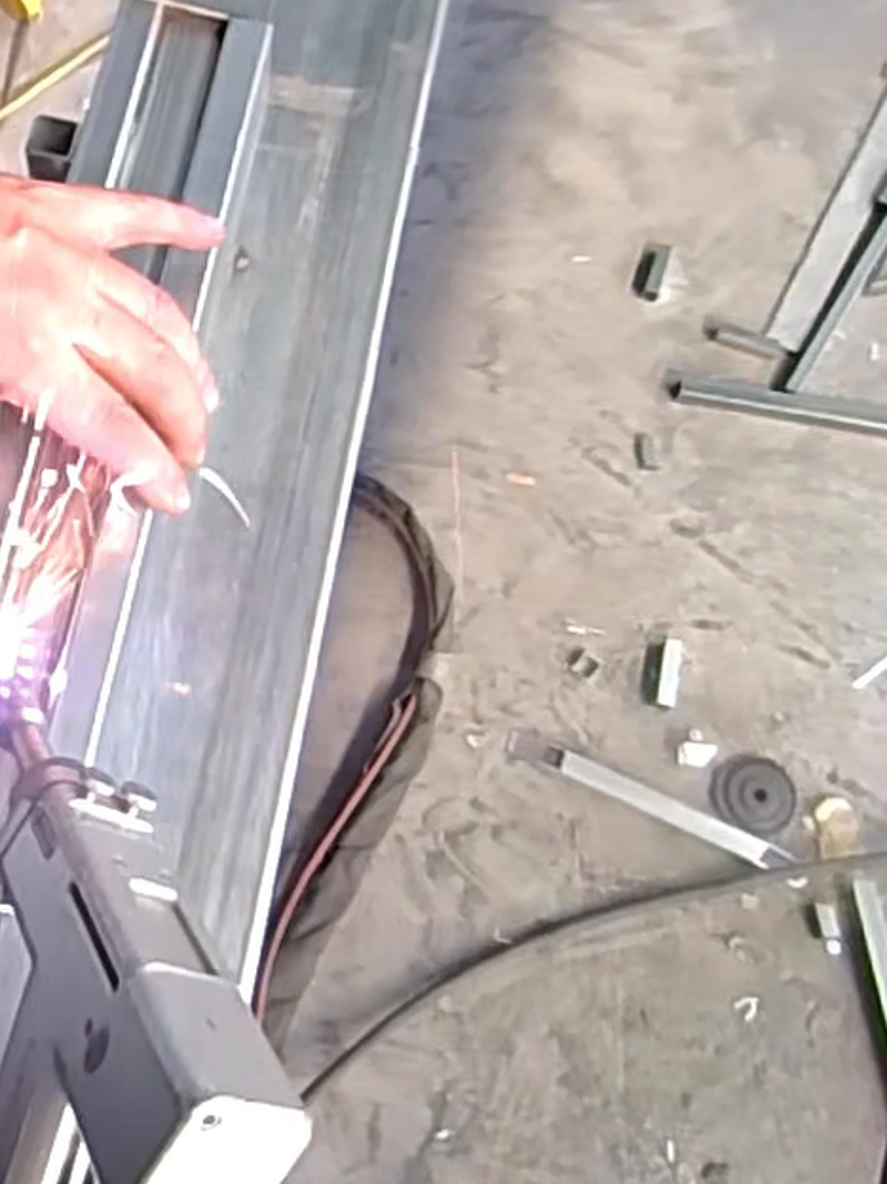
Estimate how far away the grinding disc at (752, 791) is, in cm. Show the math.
Opposite edges: (708, 796), (797, 796)
True size ≈ 10.3 cm
Apparent size = 797 − 708 = 89 px
Focal length ≈ 1200 px
Distance = focal length × true size / apparent size = 1200 × 10.3 / 89 = 138.9 cm
